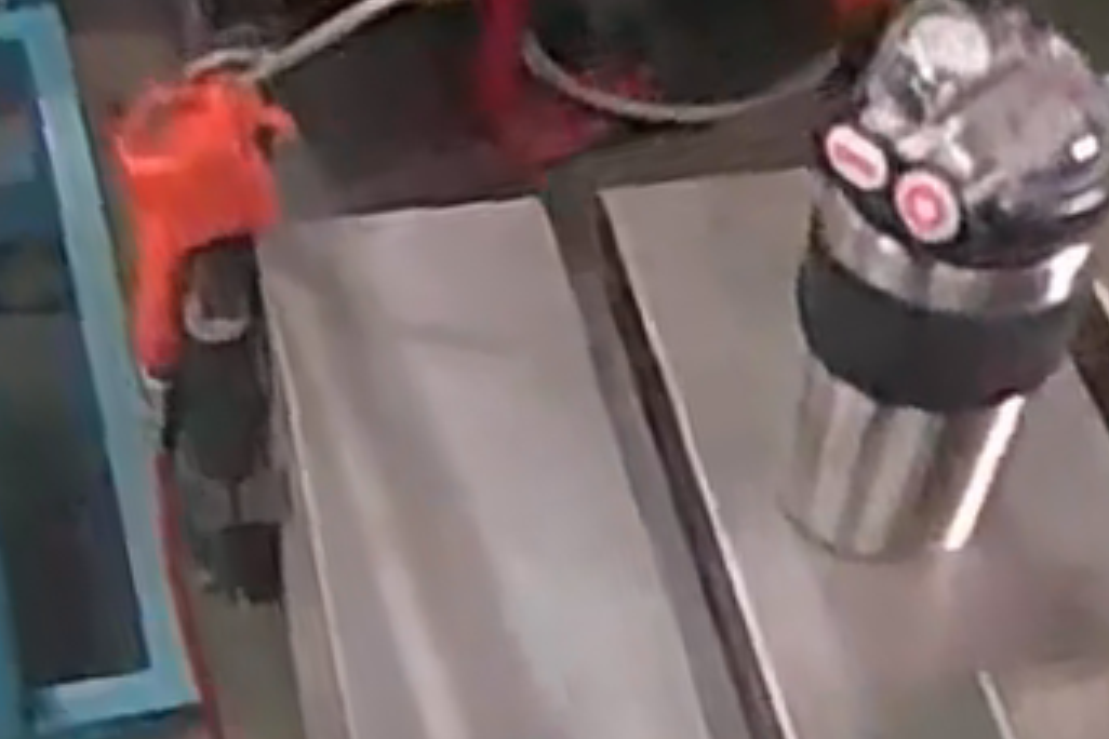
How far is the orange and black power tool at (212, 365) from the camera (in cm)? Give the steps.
Edges: (218, 59), (212, 585)
Physical size parallel to the image plane ≈ 20.9 cm
Size in pixels = sqrt((218 - 212)^2 + (585 - 59)^2) = 526 px
Focal length ≈ 2180 px
Distance = focal length * physical size / size in pixels = 2180 * 20.9 / 526 = 86.6 cm
